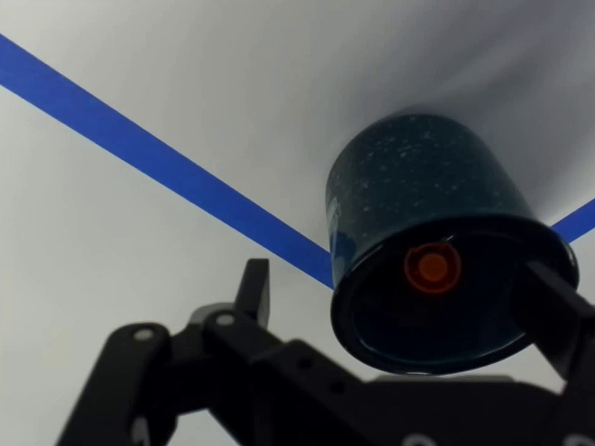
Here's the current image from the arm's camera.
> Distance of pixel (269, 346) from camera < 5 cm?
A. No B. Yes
A. No
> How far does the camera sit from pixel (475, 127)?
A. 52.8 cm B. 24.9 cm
B. 24.9 cm
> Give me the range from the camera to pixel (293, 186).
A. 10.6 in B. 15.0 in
A. 10.6 in
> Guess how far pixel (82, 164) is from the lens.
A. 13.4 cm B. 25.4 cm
B. 25.4 cm
